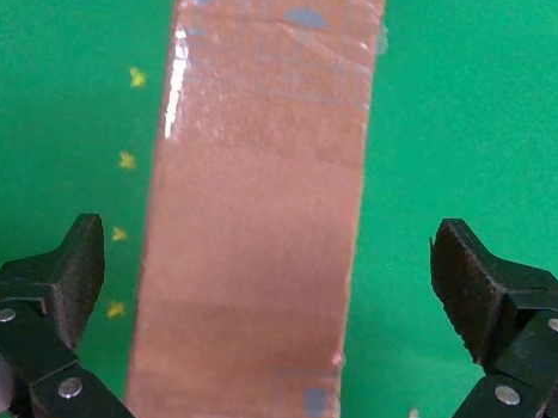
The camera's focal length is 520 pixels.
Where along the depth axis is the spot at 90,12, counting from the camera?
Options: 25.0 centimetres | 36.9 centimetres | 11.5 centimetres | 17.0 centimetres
36.9 centimetres
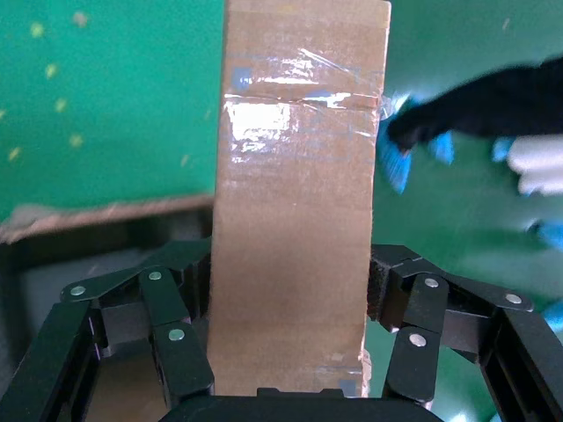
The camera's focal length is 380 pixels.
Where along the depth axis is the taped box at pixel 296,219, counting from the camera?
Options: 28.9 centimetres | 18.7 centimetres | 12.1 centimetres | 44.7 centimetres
12.1 centimetres
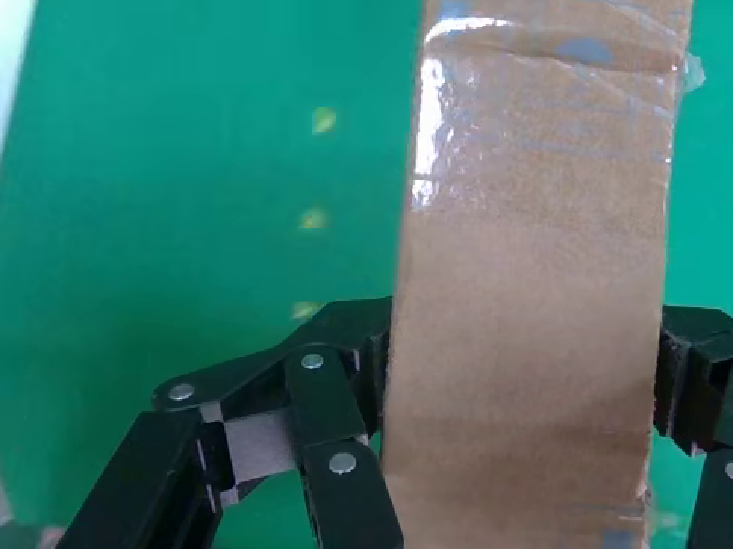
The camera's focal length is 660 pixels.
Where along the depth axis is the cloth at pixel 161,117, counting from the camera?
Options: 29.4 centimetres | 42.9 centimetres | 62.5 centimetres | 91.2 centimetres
42.9 centimetres
